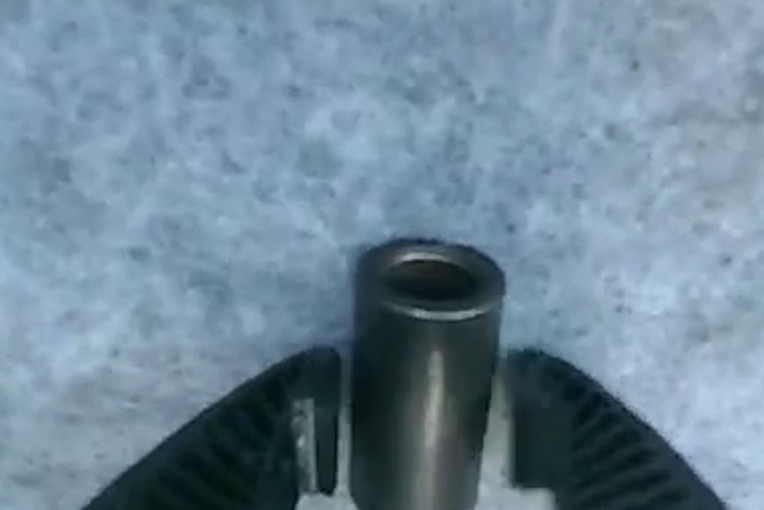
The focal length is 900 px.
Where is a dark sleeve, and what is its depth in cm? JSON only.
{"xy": [428, 334], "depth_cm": 10.5}
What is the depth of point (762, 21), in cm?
10.1
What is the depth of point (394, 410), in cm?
11.1
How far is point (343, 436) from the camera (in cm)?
12.3
